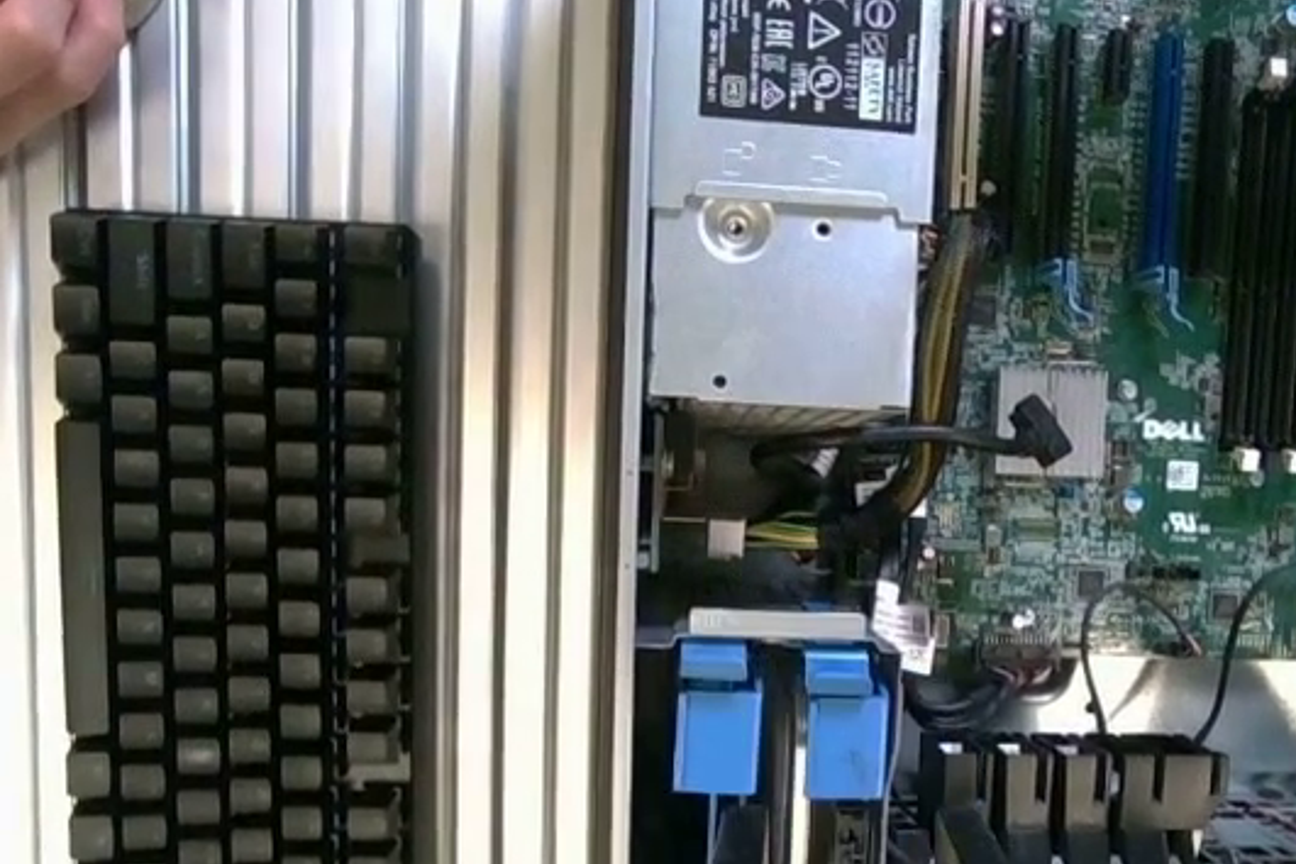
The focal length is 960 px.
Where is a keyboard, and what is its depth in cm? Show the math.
Location: (235, 355)
Opposite edges: (67, 674), (408, 674)
Size in pixels = 408 - 67 = 341 px
True size ≈ 12.2 cm
Depth = focal length * true size / size in pixels = 960 * 12.2 / 341 = 34.3 cm
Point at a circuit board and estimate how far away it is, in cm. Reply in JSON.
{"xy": [1184, 501], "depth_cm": 39.5}
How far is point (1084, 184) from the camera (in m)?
0.378
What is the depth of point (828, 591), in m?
0.323
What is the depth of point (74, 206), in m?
0.363
